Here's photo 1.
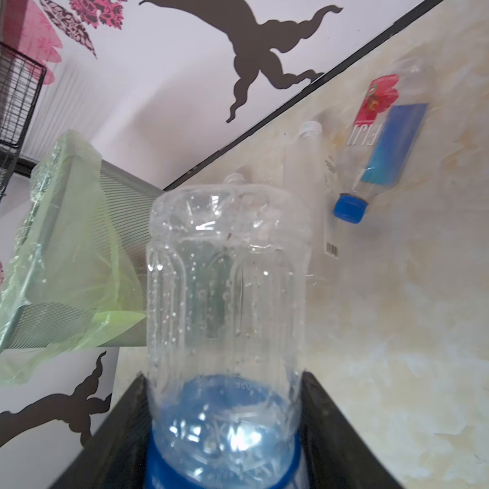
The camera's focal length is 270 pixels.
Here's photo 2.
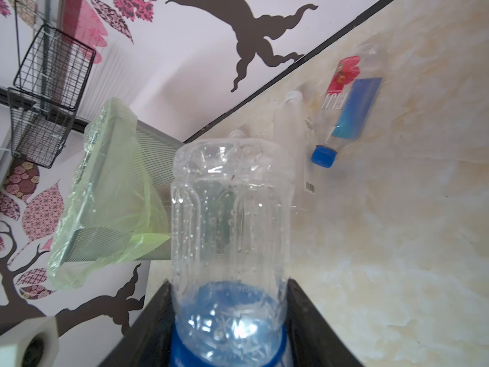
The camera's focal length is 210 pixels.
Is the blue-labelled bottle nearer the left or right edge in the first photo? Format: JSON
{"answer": "right"}
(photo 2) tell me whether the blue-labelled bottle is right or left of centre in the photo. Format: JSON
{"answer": "right"}
